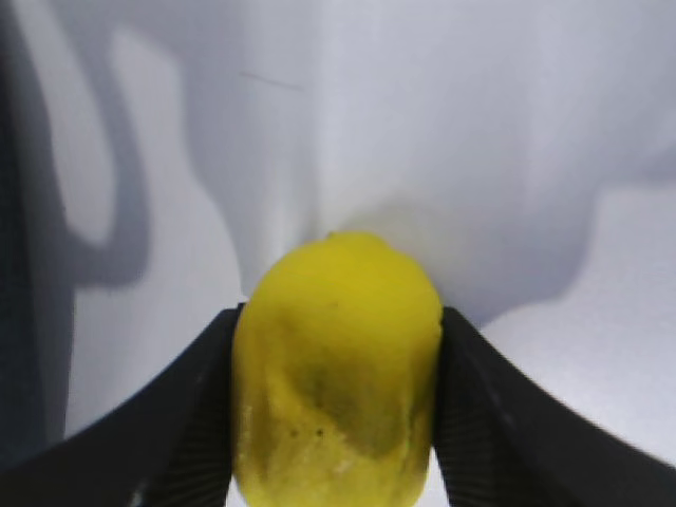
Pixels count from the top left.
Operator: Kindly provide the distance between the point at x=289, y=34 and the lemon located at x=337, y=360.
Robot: 0.074m.
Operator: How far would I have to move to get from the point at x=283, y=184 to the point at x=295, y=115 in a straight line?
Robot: 0.017m.
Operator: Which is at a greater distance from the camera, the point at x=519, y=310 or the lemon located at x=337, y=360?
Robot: The point at x=519, y=310.
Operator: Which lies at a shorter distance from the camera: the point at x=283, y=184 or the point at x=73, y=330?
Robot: The point at x=283, y=184.
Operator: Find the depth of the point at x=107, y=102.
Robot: 0.136m.
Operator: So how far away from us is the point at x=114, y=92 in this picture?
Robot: 0.135m.
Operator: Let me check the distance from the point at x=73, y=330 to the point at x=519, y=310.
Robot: 0.131m.
